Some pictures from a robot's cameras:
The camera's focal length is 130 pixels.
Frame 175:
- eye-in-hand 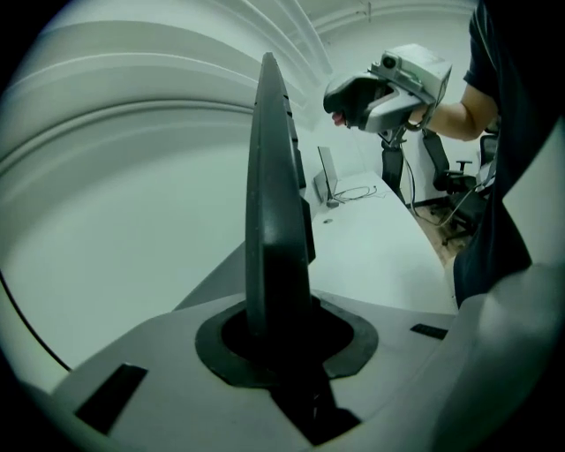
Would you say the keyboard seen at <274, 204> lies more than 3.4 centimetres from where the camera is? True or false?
True
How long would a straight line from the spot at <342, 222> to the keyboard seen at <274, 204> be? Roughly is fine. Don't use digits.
Seventy-three centimetres
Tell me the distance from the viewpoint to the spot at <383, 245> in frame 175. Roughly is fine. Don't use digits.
Forty-five centimetres
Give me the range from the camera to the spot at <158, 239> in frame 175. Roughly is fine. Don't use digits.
Thirty-seven centimetres
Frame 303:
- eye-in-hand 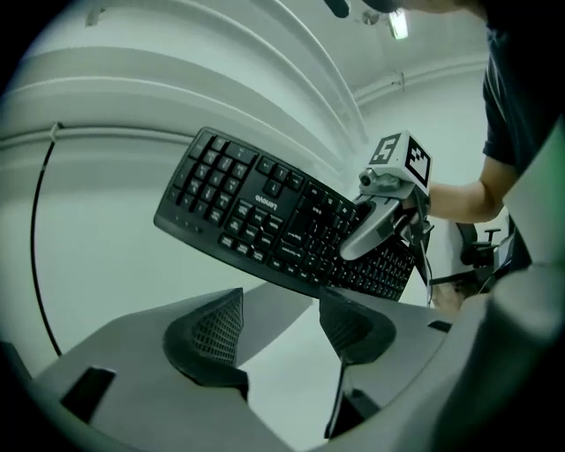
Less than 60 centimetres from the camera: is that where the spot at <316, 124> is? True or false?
False
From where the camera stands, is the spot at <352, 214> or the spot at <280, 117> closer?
The spot at <352, 214>
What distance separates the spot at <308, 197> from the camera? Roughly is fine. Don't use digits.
Thirteen centimetres
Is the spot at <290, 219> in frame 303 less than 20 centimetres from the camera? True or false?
True
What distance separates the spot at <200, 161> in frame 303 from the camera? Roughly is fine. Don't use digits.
Eleven centimetres
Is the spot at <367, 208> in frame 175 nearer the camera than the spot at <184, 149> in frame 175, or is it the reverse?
The spot at <184, 149> in frame 175
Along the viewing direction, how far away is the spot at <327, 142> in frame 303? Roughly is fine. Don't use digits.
One hundred twenty-seven centimetres
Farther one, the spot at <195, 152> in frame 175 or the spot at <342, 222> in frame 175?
The spot at <342, 222> in frame 175
